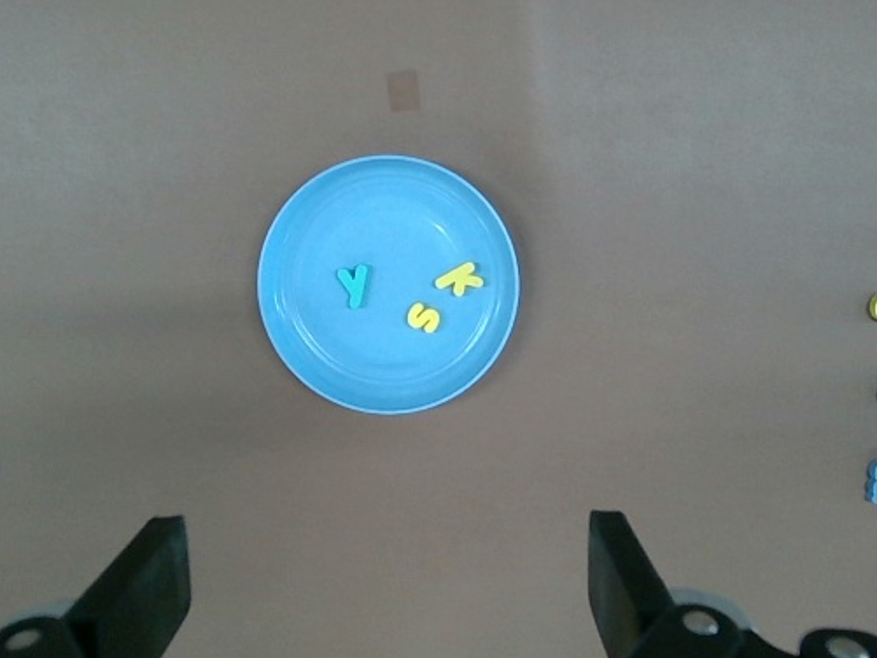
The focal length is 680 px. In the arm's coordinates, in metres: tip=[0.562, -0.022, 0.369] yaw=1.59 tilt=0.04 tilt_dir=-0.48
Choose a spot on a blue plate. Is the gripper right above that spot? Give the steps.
Blue plate: at (384, 336)
Going straight down, the gripper lands at: (430, 292)
Error right in the image ≈ -0.038 m
Error up in the image ≈ -0.034 m
Image right, in the arm's axes = (cos(yaw), sin(yaw)) = (cos(1.59), sin(1.59)) = (-0.019, 1.000)
Image up, in the arm's axes = (-sin(yaw), cos(yaw)) = (-1.000, -0.019)
Move = error right * image right + error up * image up = -0.038 * (-0.019, 1.000) + (-0.034) * (-1.000, -0.019) = (0.035, -0.037) m
Target = tip + move = (0.562, -0.022) + (0.035, -0.037) = (0.597, -0.059) m
Distance to move = sqrt(0.035^2 + (-0.037)^2) = 0.051 m
Lined up (within 0.02 m)? 0.051 >= 0.02, so no
